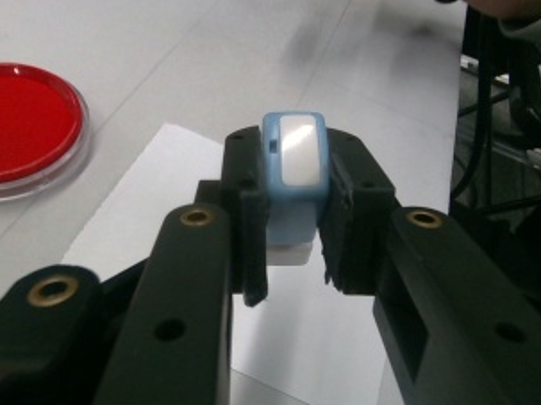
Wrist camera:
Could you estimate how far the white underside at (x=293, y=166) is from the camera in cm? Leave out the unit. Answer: 9.8
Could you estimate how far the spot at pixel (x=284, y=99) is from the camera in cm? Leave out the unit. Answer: 25.4
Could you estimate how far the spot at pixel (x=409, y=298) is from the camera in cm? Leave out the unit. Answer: 7.8
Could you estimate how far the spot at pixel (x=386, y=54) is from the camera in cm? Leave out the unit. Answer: 30.8
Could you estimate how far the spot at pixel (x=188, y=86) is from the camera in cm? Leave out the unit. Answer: 24.0
